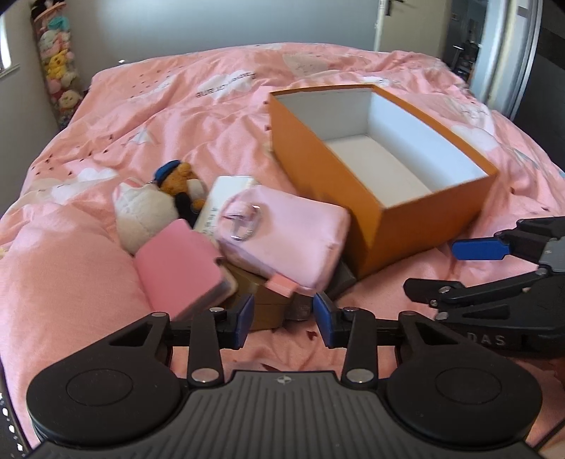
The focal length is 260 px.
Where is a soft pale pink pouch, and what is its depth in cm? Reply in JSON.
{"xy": [297, 241], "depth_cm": 22.9}
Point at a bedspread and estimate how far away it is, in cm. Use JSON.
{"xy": [69, 286], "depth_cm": 13.7}
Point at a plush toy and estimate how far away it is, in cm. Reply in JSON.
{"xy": [144, 209], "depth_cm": 26.0}
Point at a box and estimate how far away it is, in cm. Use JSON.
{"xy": [354, 147], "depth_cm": 47.8}
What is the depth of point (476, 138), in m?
0.340
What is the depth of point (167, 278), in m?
0.213
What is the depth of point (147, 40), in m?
1.303
